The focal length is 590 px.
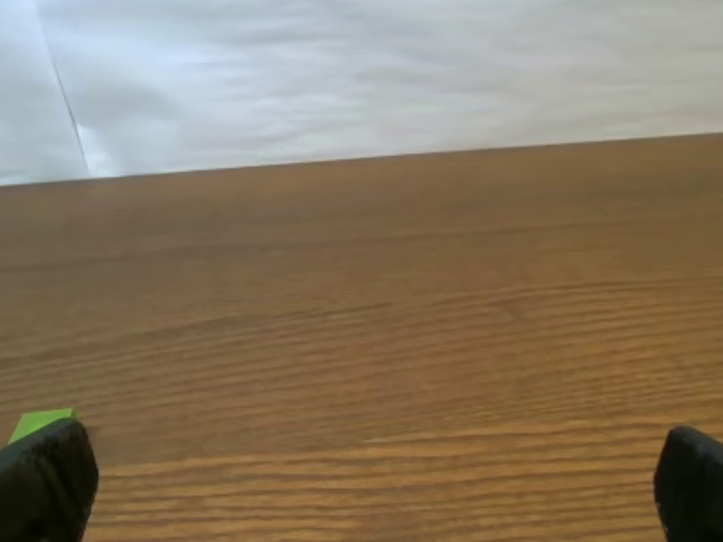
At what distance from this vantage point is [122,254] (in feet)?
1.607

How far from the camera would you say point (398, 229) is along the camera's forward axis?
501 mm

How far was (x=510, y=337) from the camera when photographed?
1.246 feet

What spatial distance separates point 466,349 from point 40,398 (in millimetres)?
264

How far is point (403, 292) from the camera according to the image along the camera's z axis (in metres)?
0.427

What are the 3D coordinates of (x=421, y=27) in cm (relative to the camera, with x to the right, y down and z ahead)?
(5.8, -23.5, 56.2)

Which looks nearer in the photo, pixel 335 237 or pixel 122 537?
pixel 122 537

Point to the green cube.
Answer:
(42,423)

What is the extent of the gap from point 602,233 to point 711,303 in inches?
4.20

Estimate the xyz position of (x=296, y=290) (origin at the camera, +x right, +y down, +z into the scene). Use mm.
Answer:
(-48, 15, 437)

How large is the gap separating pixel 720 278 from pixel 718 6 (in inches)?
12.54

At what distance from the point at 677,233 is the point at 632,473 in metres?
0.257

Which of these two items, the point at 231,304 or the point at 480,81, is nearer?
the point at 231,304

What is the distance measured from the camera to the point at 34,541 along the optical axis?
87mm

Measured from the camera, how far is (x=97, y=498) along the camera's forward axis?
0.969ft

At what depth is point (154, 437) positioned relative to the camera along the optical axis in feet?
1.071

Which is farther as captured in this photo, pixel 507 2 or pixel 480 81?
pixel 480 81

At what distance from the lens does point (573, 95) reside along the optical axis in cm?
61.1
